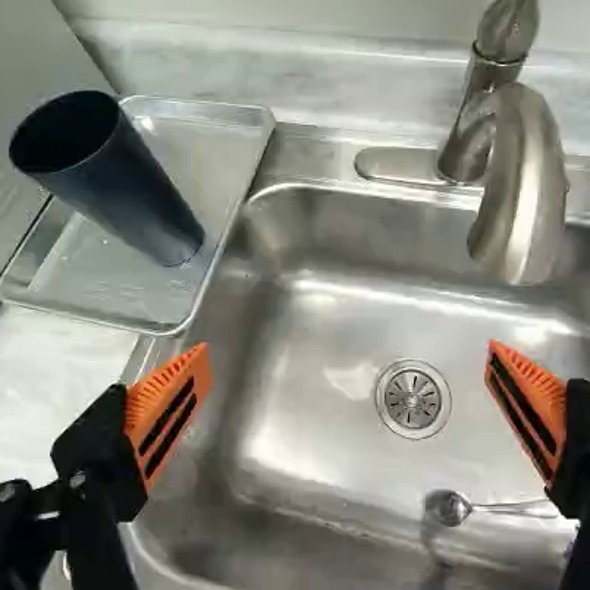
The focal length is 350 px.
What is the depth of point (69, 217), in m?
0.437
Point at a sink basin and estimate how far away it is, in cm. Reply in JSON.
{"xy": [350, 316], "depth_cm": 58.1}
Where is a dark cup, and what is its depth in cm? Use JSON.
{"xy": [78, 146], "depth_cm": 30.8}
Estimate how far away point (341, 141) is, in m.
0.474
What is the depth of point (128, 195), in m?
0.293
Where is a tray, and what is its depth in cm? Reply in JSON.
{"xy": [72, 270], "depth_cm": 40.7}
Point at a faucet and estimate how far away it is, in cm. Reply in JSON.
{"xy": [502, 143], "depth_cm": 20.5}
